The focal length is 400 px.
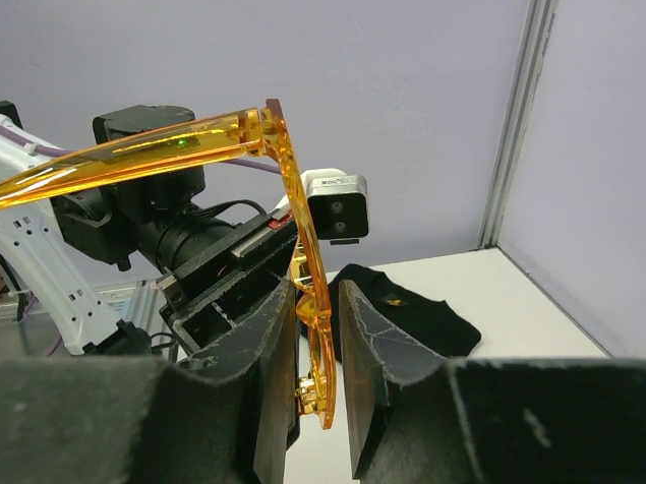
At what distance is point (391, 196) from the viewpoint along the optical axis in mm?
863

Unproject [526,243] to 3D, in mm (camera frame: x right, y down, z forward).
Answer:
(438, 3, 850)

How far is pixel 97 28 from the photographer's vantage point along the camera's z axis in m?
0.599

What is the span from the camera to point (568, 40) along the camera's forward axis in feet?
2.217

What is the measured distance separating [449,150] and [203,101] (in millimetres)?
495

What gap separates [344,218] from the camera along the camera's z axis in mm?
282

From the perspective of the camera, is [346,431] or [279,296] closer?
[279,296]

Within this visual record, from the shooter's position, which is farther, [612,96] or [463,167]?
[463,167]

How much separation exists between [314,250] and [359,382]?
8.6 centimetres

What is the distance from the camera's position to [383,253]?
94.2 cm

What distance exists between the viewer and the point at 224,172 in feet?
2.486

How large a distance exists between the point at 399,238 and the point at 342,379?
398 mm

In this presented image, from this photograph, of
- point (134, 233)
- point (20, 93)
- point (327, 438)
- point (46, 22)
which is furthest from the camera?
point (20, 93)

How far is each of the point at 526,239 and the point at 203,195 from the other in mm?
679

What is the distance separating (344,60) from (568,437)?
74.3 cm

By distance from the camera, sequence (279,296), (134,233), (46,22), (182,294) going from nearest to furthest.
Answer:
1. (279,296)
2. (182,294)
3. (134,233)
4. (46,22)

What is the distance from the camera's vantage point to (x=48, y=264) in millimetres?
468

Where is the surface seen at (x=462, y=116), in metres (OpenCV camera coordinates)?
(0.280, -0.253, 0.795)

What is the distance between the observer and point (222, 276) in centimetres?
23.7

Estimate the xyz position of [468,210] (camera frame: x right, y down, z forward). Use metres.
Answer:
(0.339, -0.073, 0.926)

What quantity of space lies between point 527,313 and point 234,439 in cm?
79.5

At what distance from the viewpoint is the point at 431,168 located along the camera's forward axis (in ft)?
2.771

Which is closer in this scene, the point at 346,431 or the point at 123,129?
the point at 123,129
